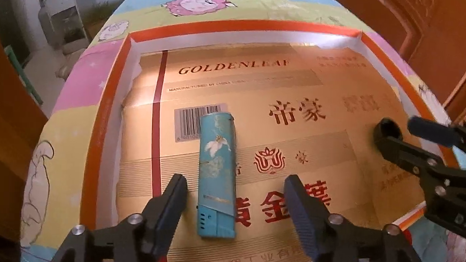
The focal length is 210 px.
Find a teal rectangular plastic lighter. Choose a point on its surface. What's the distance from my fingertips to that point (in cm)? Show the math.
Where the fingertips would meet: at (236, 179), depth: about 13.1 cm
Teal rectangular plastic lighter: at (216, 173), depth: about 11.7 cm
Ahead = object depth - fingertip depth = 11.7 - 13.1 = -1.4 cm
Right of the fingertips: about -1.2 cm
Down from the fingertips: about -0.7 cm
Distance = sqrt(ahead^2 + right^2 + down^2) = sqrt((-1.4)^2 + (-1.2)^2 + (-0.7)^2) = 2.0 cm
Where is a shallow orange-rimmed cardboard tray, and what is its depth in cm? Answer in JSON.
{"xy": [105, 106], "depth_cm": 13.0}
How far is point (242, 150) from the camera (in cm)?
14.1
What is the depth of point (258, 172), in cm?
13.3
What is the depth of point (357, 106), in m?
0.170
